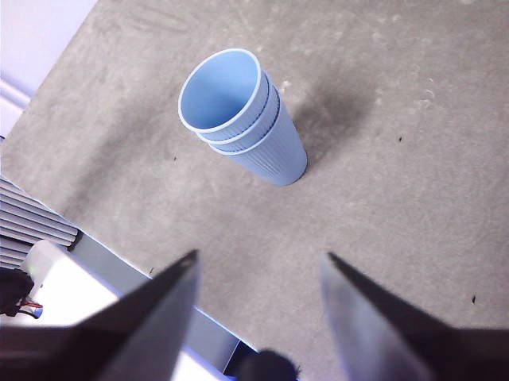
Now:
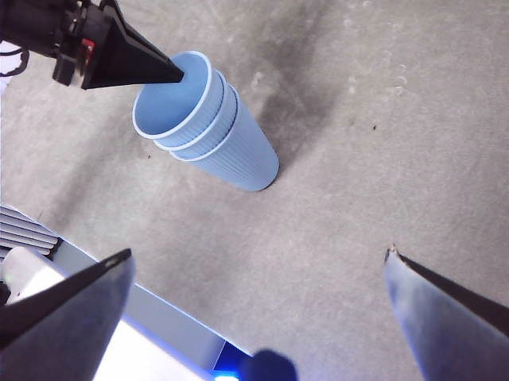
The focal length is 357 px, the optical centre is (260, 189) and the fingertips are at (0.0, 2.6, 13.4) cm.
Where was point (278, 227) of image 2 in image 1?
[300, 232]
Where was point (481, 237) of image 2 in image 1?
[505, 252]
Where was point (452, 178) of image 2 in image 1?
[477, 193]
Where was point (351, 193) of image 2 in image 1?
[375, 202]
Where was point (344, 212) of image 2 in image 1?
[367, 221]
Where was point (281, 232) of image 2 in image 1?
[302, 238]
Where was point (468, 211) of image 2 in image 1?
[493, 226]
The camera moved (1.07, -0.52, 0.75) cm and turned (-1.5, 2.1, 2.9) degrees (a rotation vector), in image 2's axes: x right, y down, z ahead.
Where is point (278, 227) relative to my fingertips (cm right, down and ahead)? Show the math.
Match in image 1: (300, 232)
Lens distortion: small, but the shift is too small to rely on once the turn is undone
Estimated depth ≈ 37.7 cm
Right of the camera = (x − centre x) × depth / focal length = (278 − 260) × 37.7 / 357 = 1.9 cm
Down from the camera = (y − centre y) × depth / focal length = (227 − 189) × 37.7 / 357 = 4.0 cm
Offset = (right, down, depth) − fingertips = (1.9, 4.0, 37.7) − (0.0, 2.6, 13.4) = (1.9, 1.4, 24.3) cm
Would the fingertips close on that exact spot? no
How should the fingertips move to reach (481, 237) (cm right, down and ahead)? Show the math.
Match in image 1: (505, 252)
Lens distortion: small
With the camera's turn undone = (505, 252) rotated by (1.5, -2.1, -2.9) degrees = (488, 229)
Parallax in y = 229 − 237 = -8 px, too small to triangulate
Estimated depth ≈ 29.4 cm
Right of the camera ≈ 18.0 cm
Down from the camera ≈ 4.0 cm
Offset = (right, down, depth) − fingertips = (18.0, 4.0, 29.4) − (0.0, 2.6, 13.4) = (18.0, 1.4, 16.0) cm
Would the fingertips close on that exact spot? no
